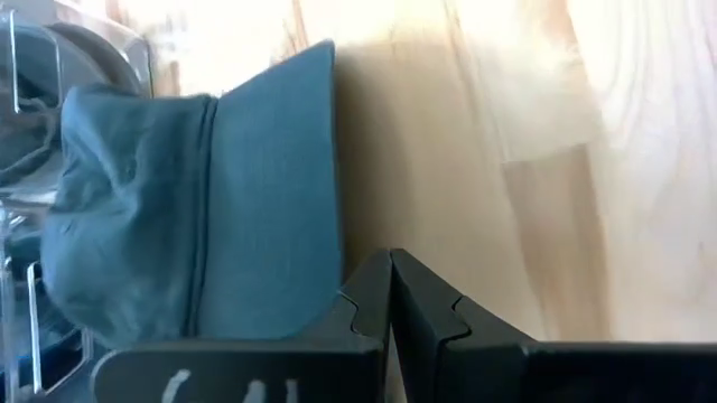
From the camera, how far is the spot at (679, 282) in cm? Reply in plain English.
From where the picture was taken, the spot at (679, 282) is about 12.6 centimeters away.
How far back from the lens is the spot at (0, 207) in cm? Reply in plain English.
The spot at (0, 207) appears at a camera distance of 31.2 centimeters.
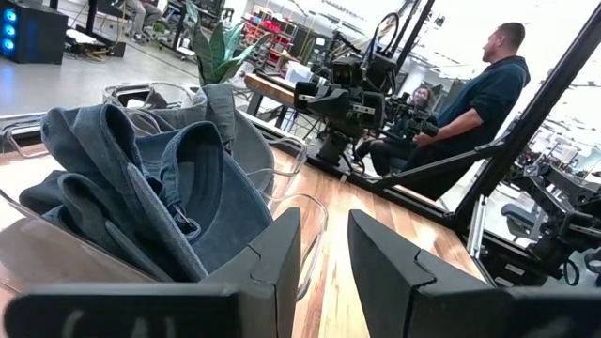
From the camera, how far is the spot at (365, 279) in cm? Reply in plain English.
From where the picture was taken, the spot at (365, 279) is about 8.7 centimeters away.
How far back from the lens is the spot at (123, 27) in cm? Reply in plain English.
The spot at (123, 27) appears at a camera distance of 464.0 centimeters.
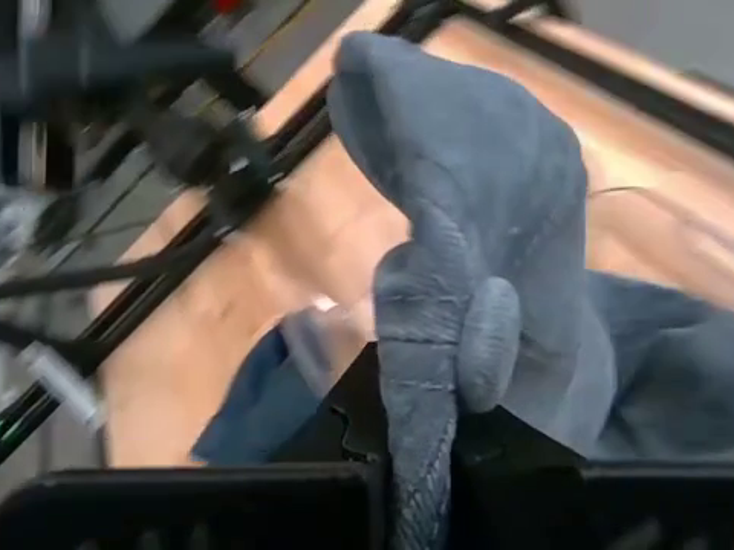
From the camera, how far is the spot at (722, 275) in cm? Reply in plain English.
From where the picture was taken, the spot at (722, 275) is about 36.4 centimeters away.
How far back from the lens is the spot at (214, 161) in cm? Reply in plain English.
The spot at (214, 161) appears at a camera distance of 64.4 centimeters.
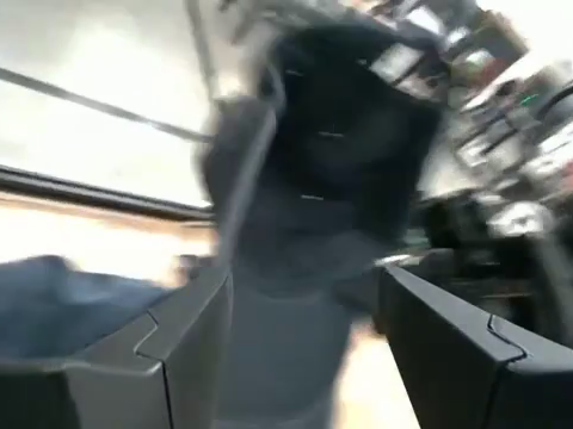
From the camera, how far is the spot at (441, 261) in cm? Reply in plain English.
From where the picture was taken, the spot at (441, 261) is about 27.6 centimeters away.
How far back from the lens is the spot at (544, 49) in cm? Reply in plain English.
The spot at (544, 49) appears at a camera distance of 356.3 centimeters.
